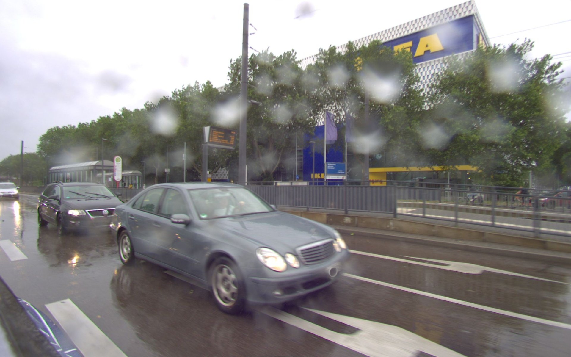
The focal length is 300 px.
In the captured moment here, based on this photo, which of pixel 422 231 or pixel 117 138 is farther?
pixel 117 138

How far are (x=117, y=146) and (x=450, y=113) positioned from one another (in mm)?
60888

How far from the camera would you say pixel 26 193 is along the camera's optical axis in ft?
149

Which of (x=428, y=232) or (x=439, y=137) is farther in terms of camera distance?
(x=439, y=137)

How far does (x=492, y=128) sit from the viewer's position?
28125 millimetres

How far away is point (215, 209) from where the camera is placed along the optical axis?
523 cm

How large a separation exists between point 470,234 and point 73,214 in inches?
385

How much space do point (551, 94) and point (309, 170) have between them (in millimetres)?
47582

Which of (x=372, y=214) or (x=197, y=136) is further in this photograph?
(x=197, y=136)

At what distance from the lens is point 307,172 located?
234 ft

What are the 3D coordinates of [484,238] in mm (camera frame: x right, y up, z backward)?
(4336, -1267, -6341)

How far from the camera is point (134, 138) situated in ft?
174

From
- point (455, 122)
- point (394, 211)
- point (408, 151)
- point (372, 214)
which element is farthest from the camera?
point (408, 151)

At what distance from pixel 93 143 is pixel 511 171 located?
79.1 meters

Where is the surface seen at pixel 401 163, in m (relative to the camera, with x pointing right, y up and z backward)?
(15.21, 1.69, -37.37)

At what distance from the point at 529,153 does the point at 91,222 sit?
35.4 metres

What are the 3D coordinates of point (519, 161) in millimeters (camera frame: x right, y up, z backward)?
(23236, 1509, -28869)

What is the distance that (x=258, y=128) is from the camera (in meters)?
39.7

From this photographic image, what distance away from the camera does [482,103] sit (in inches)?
1211

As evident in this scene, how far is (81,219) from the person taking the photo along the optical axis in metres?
8.06

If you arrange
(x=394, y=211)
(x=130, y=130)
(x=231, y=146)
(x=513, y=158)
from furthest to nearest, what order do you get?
(x=130, y=130) > (x=513, y=158) > (x=231, y=146) > (x=394, y=211)

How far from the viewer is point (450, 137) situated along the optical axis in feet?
112

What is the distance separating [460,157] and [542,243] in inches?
1243
